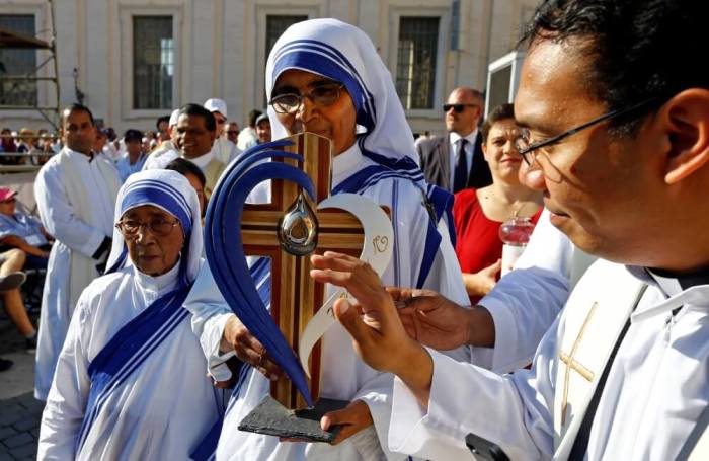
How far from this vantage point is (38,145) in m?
16.0

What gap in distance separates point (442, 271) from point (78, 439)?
157 cm

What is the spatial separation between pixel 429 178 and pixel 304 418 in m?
4.28

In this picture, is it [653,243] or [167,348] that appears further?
[167,348]

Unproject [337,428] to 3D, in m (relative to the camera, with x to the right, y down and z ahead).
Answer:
(-0.04, 0.48, 1.31)

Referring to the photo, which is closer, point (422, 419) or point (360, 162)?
point (422, 419)

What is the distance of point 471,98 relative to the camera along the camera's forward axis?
5301 mm

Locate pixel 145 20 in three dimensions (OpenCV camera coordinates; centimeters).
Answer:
(-777, -779, 2022)

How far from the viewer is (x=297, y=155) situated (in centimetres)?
132

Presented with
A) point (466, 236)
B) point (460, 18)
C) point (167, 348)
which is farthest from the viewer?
point (460, 18)

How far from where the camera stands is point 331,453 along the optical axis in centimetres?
146

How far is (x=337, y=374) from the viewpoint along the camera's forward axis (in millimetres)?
1510

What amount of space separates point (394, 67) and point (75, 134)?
618 inches

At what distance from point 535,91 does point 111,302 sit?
6.29 ft

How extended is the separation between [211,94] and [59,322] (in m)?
16.5

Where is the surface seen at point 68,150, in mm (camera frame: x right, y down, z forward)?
(-2380, -666, 4527)

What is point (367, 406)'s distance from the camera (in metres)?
1.41

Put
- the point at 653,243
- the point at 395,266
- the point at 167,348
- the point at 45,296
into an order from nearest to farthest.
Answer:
the point at 653,243 < the point at 395,266 < the point at 167,348 < the point at 45,296

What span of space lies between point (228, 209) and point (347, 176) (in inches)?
20.0

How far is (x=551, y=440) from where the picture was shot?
1.21 metres

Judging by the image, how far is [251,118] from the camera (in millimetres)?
9711

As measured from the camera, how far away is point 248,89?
63.4 ft

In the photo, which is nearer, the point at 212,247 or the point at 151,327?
the point at 212,247
